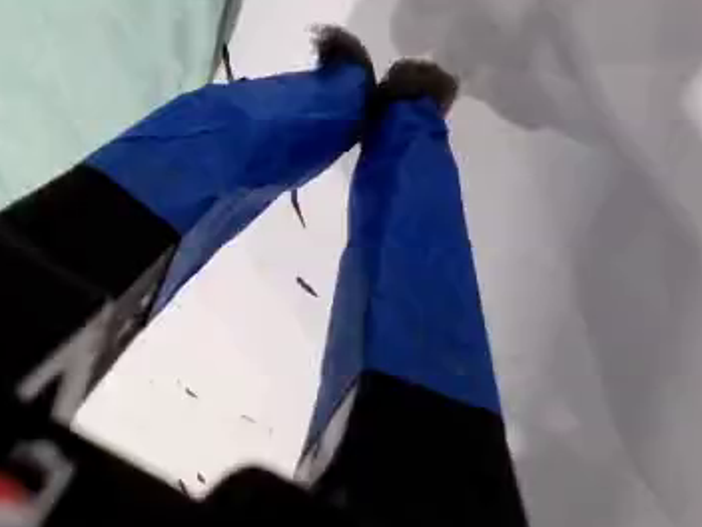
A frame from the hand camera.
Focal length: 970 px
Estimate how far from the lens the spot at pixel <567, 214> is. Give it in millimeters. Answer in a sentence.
The camera sees the spot at pixel <567, 214> at a depth of 176 mm.
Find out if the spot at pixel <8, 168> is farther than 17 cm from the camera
Yes.
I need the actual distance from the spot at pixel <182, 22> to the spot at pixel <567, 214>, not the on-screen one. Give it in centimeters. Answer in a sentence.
The 3D distance between the spot at pixel <182, 22> and the spot at pixel <567, 214> comes to 10.6 cm.
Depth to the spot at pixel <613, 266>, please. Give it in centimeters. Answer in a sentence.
The spot at pixel <613, 266> is at a depth of 17.4 cm.
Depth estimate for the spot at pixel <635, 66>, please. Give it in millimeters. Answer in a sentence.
In camera coordinates, the spot at pixel <635, 66> has a depth of 154 mm.
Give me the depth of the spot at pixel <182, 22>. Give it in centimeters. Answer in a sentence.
The distance from the camera to the spot at pixel <182, 22> is 22.8 cm.
